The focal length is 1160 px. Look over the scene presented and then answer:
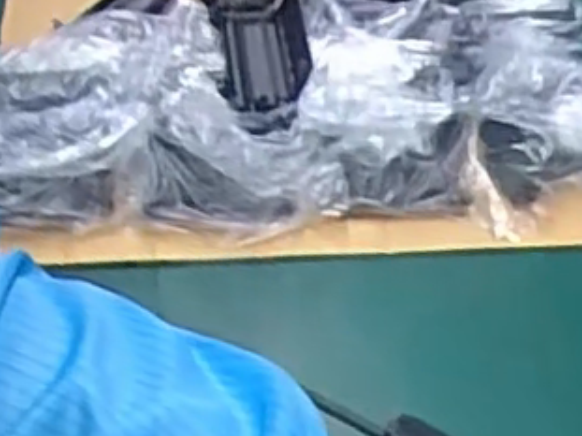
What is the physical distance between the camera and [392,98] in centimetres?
53.9

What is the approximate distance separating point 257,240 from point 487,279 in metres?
0.106

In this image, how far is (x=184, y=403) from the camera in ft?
1.288

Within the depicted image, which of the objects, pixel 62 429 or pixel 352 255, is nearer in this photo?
pixel 62 429

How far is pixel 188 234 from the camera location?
529 millimetres

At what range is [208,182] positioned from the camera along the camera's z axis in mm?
534

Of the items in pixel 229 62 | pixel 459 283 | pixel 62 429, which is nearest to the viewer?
pixel 62 429

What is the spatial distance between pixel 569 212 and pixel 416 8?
14.3 cm

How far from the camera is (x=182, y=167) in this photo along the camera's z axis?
53.7 cm

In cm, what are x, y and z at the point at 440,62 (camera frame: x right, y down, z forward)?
(7.5, -7.8, 57.6)

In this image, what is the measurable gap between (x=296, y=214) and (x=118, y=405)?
0.556 feet

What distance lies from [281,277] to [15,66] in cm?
17.1

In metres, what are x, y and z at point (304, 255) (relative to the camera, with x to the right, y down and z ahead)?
(0.006, 0.017, 0.529)

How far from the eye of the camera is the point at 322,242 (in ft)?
1.740

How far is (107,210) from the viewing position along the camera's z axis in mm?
530

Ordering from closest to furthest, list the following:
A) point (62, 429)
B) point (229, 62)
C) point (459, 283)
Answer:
point (62, 429)
point (459, 283)
point (229, 62)

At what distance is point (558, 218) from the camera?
1.757 feet

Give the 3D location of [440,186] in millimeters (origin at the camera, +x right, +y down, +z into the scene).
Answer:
(70, -15, 537)

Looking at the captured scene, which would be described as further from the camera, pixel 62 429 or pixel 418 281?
pixel 418 281

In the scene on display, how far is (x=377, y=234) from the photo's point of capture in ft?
1.746

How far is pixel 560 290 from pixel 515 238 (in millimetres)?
34

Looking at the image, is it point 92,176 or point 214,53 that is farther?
point 214,53
